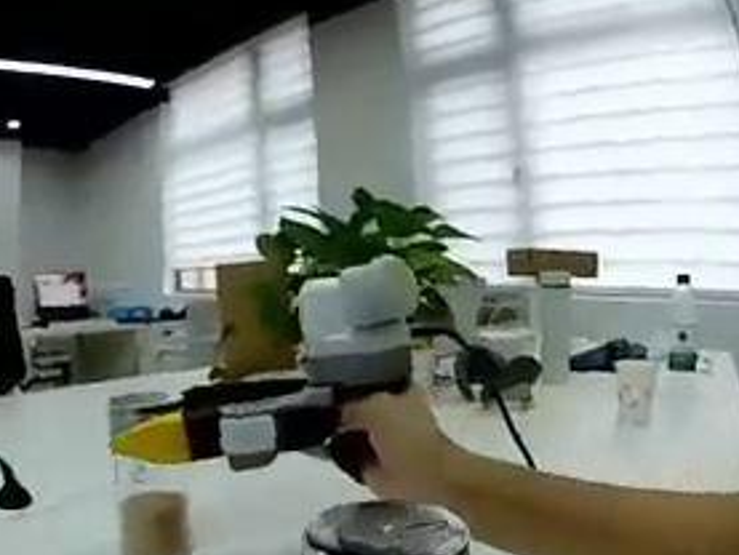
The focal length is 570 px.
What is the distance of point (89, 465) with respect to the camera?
21.79 inches

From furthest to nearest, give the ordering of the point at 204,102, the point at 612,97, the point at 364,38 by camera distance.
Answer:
the point at 204,102, the point at 364,38, the point at 612,97

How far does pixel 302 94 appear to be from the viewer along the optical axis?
3.328 metres

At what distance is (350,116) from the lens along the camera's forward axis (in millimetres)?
3071

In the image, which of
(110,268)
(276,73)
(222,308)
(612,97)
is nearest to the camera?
(222,308)

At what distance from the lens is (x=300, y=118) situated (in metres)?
3.334

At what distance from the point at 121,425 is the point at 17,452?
37.2 cm

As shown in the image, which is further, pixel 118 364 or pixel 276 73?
pixel 276 73

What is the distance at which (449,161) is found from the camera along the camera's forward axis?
8.922ft

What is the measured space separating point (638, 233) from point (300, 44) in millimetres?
2268

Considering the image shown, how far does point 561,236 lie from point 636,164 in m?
0.475

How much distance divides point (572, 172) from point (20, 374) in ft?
7.318

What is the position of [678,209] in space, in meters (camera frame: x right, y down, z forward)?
(1.301, -0.308, 2.068)

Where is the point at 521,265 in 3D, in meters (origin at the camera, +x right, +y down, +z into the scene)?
(0.510, -0.048, 1.833)

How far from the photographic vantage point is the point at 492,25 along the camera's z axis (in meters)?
2.543

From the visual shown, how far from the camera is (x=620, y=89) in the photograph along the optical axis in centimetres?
219.3

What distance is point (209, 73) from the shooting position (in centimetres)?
390.1

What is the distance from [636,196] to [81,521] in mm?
2329

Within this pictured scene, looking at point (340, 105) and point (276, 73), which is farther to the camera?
point (276, 73)

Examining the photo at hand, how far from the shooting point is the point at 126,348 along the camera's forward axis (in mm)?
3015

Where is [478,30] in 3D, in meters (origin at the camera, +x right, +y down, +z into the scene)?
(0.605, -1.213, 2.594)

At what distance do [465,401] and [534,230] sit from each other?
5.546 ft

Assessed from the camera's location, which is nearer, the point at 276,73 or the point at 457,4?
the point at 457,4
